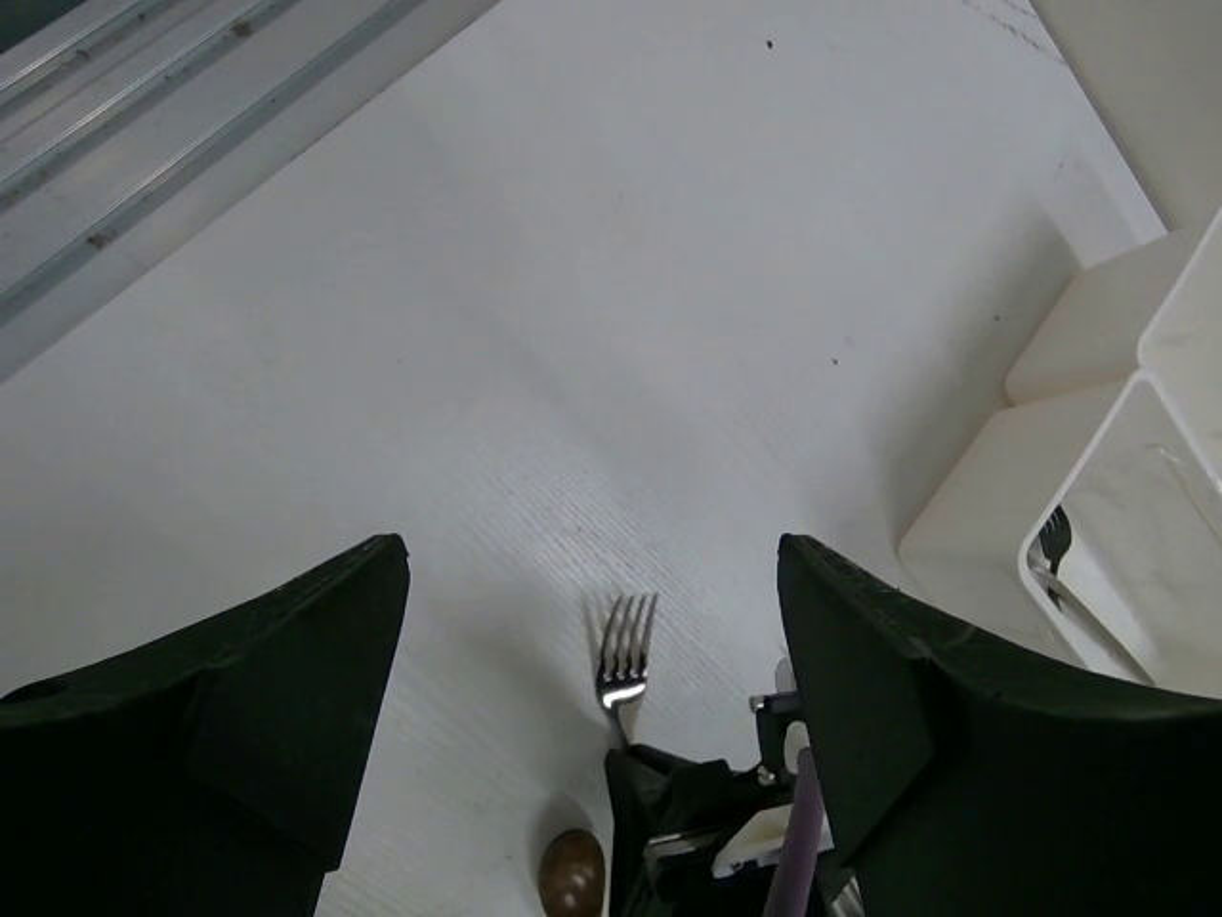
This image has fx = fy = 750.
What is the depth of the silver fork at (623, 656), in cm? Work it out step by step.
Real size ≈ 6.3 cm
Endpoints: (614, 729), (632, 596)
Size in the image = √((632 - 614)² + (729 - 596)²) = 134 px
Depth = focal length × real size / size in the image = 750 × 6.3 / 134 = 35.3 cm
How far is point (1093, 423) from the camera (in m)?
0.371
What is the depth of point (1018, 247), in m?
0.489
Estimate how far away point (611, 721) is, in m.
0.353
